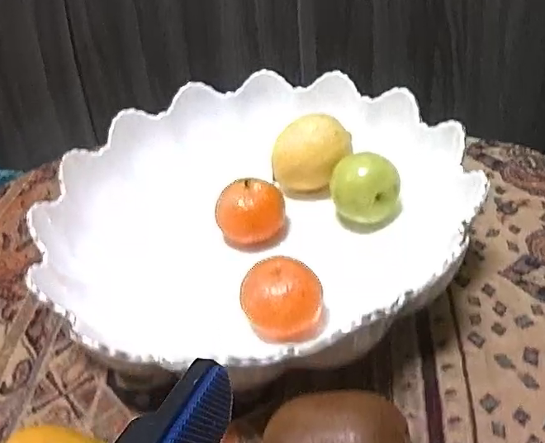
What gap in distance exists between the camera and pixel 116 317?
0.966 feet

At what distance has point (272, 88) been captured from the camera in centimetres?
41.5

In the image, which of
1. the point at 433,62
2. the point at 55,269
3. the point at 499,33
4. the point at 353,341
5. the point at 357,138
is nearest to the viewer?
the point at 353,341

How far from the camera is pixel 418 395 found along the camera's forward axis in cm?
24.2

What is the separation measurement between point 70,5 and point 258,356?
0.77m

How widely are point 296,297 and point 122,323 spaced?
110 mm

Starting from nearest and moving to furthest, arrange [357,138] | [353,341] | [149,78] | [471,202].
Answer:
[353,341] → [471,202] → [357,138] → [149,78]

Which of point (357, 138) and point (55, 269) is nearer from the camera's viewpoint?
point (55, 269)

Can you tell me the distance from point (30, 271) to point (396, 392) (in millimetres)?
205

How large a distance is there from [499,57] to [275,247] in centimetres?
53.3

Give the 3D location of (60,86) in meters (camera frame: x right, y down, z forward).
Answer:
(-0.398, -0.236, 0.854)

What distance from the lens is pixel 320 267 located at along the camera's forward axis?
32.1 cm

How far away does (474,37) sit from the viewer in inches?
26.16

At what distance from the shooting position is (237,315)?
0.30 m

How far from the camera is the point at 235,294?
313 mm

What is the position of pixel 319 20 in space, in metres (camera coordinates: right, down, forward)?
(0.057, -0.291, 0.701)

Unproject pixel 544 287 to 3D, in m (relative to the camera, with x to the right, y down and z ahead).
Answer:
(0.167, 0.042, 0.283)

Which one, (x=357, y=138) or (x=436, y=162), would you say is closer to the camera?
(x=436, y=162)

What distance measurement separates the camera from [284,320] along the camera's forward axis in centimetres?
26.1

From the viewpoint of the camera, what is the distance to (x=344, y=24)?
0.70m

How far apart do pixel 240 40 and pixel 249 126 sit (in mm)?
381

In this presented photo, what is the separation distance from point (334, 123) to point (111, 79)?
60.0 cm

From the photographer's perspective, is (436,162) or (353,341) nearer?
(353,341)
